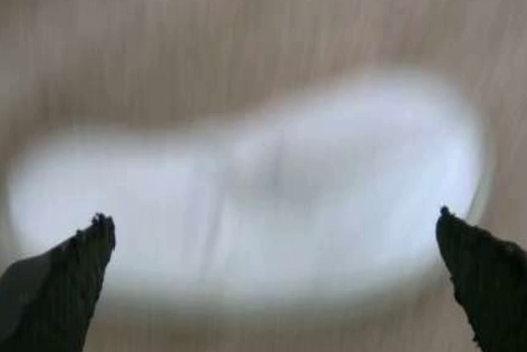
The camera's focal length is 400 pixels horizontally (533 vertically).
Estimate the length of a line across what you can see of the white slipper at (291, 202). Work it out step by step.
Actual span ≈ 34.8 cm
Edges: (0, 256), (491, 166)
Apparent span = sqrt((491 - 0)^2 + (256 - 166)^2) = 499 px
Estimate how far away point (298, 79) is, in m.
0.327
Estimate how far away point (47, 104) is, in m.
0.334
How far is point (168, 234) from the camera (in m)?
0.245
